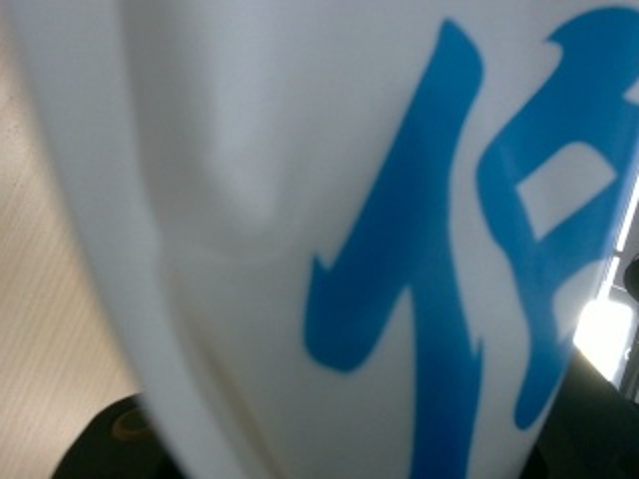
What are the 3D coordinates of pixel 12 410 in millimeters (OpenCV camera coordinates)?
(-166, 93, 246)

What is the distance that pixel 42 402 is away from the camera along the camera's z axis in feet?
0.91

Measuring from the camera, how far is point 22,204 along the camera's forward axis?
193 millimetres

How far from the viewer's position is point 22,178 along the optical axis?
0.19 meters

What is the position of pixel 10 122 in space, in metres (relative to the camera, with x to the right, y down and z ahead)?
(-0.116, -0.044, 0.171)

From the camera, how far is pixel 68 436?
13.11 inches

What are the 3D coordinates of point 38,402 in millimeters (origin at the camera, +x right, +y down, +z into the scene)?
(-167, 98, 270)

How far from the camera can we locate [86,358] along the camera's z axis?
1.024 ft

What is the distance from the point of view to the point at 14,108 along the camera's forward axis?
171 mm

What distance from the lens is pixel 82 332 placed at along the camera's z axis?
291mm

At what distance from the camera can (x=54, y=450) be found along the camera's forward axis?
31.8cm

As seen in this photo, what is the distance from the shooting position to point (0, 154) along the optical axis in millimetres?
172
